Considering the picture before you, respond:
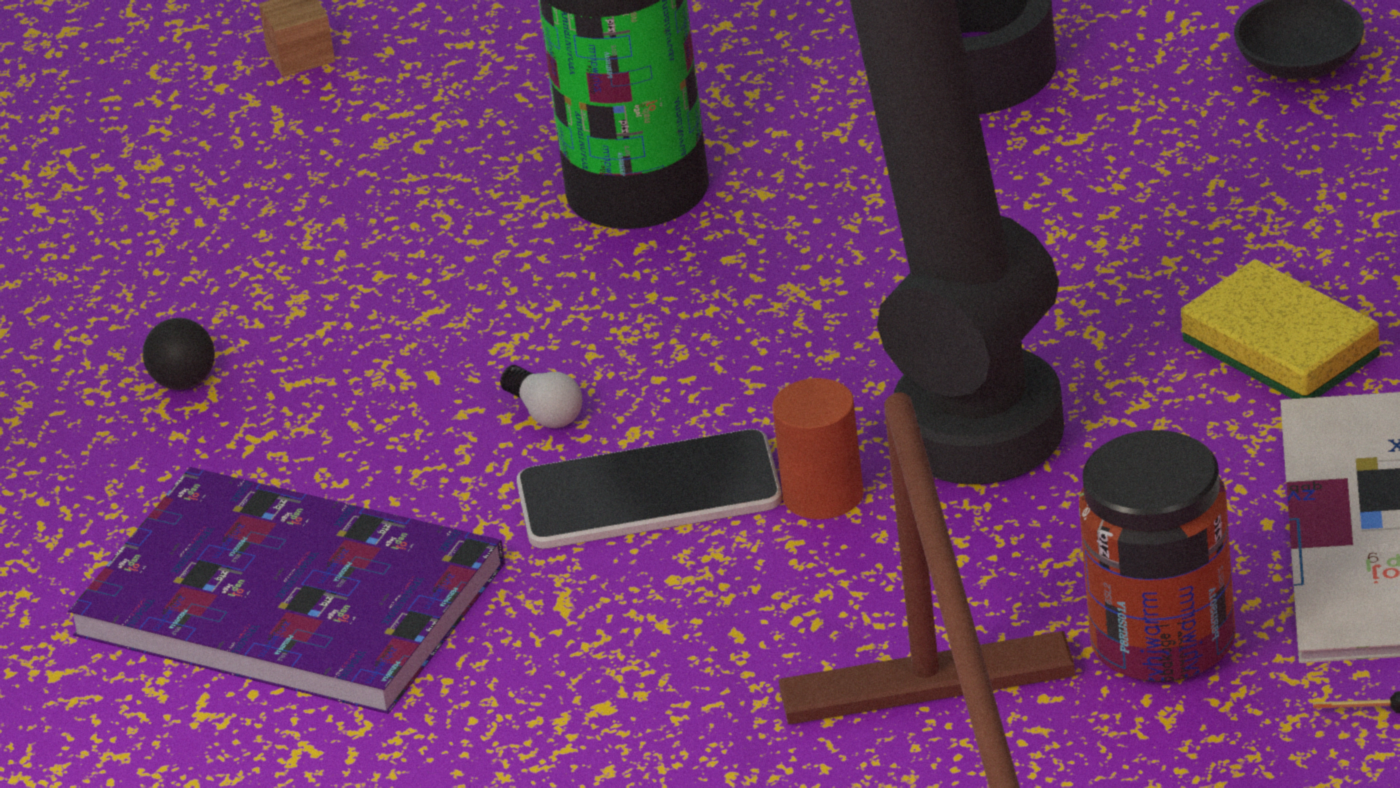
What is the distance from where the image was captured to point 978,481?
3777 millimetres

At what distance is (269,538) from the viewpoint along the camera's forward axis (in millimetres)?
3781

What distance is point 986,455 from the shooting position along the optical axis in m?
3.766

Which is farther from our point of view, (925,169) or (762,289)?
(762,289)

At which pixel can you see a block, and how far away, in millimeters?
(296, 34), 4171 millimeters

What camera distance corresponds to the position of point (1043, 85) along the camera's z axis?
161.01 inches

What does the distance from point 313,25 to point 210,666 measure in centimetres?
59.3

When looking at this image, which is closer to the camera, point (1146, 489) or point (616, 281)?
point (1146, 489)

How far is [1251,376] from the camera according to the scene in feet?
12.584

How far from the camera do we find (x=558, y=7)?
3.933 m

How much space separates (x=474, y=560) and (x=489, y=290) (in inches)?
11.12

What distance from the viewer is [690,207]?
13.205 feet

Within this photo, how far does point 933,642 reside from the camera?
3.622 meters

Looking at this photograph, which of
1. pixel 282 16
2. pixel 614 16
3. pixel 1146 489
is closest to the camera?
pixel 1146 489

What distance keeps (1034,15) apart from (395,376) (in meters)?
0.468

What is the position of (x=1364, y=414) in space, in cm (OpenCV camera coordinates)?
(37.9, 1.2, 378.4)

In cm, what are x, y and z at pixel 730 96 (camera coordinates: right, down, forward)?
(1.9, -18.4, 411.8)

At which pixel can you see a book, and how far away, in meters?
(288,589), 3.742 meters

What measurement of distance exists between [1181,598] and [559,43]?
1.947ft
